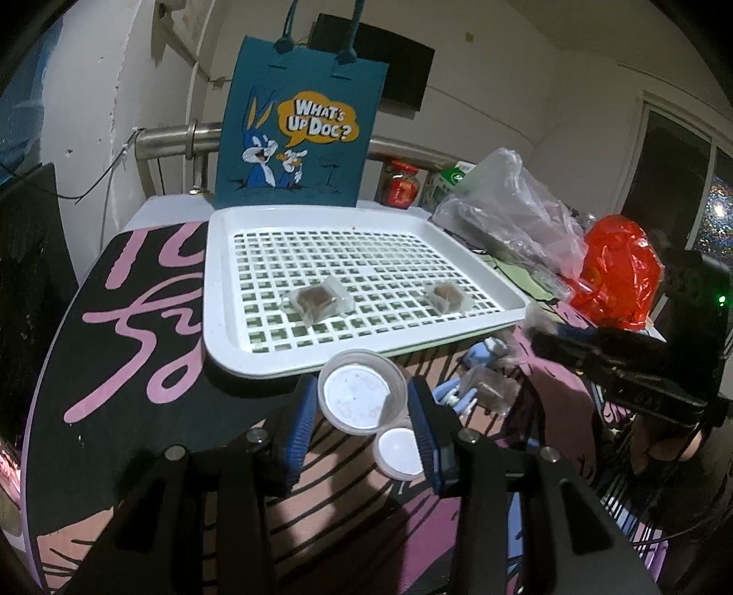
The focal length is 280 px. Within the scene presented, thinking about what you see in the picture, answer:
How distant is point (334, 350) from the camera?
0.533 ft

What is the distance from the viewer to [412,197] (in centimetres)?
59.9

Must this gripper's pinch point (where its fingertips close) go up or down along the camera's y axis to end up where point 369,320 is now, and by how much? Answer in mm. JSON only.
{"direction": "up", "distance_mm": 25}

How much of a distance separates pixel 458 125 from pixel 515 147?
771mm

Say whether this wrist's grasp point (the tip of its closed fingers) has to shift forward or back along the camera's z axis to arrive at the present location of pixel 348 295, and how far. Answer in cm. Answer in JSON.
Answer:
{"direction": "forward", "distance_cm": 9.5}

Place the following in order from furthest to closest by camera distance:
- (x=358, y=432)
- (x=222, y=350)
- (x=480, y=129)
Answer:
(x=480, y=129), (x=222, y=350), (x=358, y=432)

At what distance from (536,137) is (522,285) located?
2775mm

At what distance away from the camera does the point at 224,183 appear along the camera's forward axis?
390 millimetres

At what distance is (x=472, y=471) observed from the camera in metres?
0.06

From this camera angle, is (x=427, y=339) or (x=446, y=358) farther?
(x=446, y=358)

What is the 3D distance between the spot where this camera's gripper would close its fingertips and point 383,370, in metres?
0.01

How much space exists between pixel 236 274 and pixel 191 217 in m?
0.22

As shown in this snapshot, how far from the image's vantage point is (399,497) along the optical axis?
0.429ft

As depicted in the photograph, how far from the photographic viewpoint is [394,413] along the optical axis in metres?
0.13

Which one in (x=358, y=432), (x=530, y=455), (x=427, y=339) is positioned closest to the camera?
(x=530, y=455)

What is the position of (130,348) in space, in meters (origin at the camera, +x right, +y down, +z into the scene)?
(-0.176, 0.030, 0.158)

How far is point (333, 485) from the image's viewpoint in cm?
13.1

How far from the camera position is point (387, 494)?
0.433ft

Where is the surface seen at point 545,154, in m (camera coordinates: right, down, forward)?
(1.795, -1.527, 2.019)

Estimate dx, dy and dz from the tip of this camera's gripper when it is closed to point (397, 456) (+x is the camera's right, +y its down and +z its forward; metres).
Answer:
(0.021, 0.053, 0.021)

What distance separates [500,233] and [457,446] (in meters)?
0.50

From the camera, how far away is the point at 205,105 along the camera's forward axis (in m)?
1.05

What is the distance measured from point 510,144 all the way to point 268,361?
2.80 meters

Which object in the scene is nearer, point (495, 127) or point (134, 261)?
point (134, 261)

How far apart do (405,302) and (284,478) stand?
0.22 m

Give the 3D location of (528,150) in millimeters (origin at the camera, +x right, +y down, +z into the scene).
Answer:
(1650, -1584, 2113)

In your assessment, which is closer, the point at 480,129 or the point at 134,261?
the point at 134,261
